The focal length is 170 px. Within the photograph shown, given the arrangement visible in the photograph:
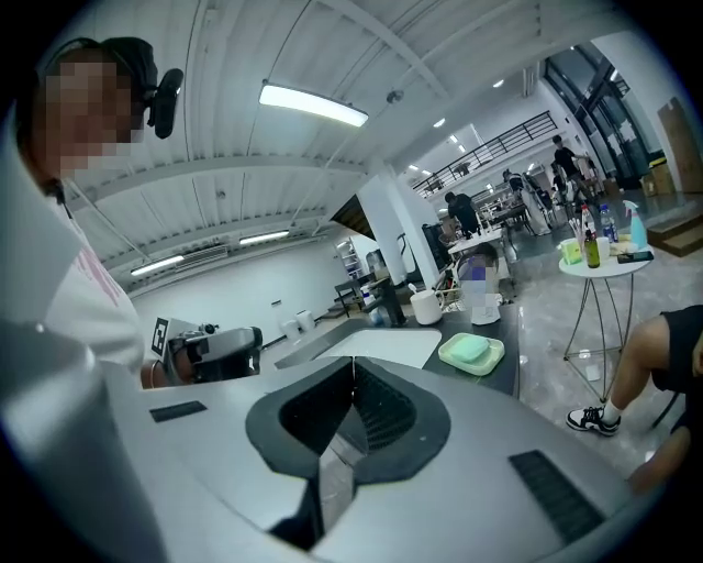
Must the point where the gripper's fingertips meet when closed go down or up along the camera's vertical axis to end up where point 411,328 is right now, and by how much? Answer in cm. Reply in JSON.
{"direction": "down", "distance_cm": 12.6}

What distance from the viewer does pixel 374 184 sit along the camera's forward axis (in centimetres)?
324.5

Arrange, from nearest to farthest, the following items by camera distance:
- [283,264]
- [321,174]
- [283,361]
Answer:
[283,361] → [321,174] → [283,264]

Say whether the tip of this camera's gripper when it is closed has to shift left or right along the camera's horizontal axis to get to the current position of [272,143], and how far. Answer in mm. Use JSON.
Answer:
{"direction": "left", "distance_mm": 1014}

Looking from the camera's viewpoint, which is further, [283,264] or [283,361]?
[283,264]

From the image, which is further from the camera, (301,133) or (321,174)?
(321,174)

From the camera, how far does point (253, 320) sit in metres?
4.019

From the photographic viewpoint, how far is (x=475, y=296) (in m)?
0.350

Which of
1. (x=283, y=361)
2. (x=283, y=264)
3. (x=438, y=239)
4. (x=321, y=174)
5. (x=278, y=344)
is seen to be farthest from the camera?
(x=283, y=264)

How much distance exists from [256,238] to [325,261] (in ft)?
8.617

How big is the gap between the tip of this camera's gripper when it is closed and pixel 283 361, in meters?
0.724

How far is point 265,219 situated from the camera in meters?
3.271

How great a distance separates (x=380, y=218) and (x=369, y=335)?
3.166m

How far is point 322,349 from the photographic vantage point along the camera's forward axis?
68.6 centimetres

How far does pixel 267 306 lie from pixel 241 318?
0.789 metres

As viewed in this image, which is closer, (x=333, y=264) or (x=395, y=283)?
(x=395, y=283)

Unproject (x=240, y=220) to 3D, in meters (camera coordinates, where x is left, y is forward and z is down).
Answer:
(2.358, 2.946, -1.137)

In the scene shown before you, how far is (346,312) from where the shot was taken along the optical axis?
162.20 inches

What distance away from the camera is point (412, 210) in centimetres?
264.4

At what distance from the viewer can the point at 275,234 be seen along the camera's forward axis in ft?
11.877

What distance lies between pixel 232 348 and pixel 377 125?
297.0cm

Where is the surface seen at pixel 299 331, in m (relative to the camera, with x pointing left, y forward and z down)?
(1.540, 4.410, 1.581)

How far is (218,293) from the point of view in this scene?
11.859ft

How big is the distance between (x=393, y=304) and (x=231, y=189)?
9.444 feet

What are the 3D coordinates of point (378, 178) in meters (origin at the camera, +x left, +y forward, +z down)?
(-0.510, 3.159, -2.021)

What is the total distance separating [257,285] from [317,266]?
1.993 meters

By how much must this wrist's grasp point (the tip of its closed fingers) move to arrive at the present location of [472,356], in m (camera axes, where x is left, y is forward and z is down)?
(-0.224, 0.140, 0.096)
